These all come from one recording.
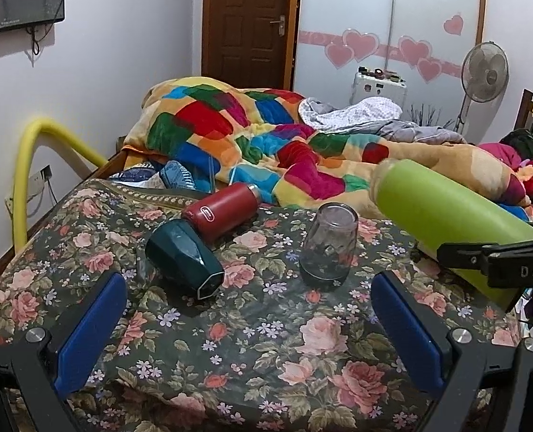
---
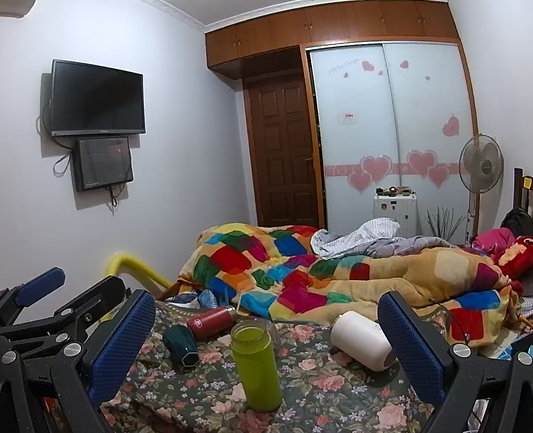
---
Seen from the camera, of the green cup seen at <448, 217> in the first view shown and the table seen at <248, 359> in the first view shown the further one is the table.
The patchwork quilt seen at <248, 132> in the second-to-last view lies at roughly 95.4 centimeters from the camera.
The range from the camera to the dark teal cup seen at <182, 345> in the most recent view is 51.1 centimeters.
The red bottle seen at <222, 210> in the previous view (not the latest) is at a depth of 41.5 centimeters.
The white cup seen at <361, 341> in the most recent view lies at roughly 43.8 centimeters from the camera.
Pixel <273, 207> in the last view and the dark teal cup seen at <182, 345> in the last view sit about 283.6 centimeters from each other.
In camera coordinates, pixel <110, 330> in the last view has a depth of 7.6 centimeters.
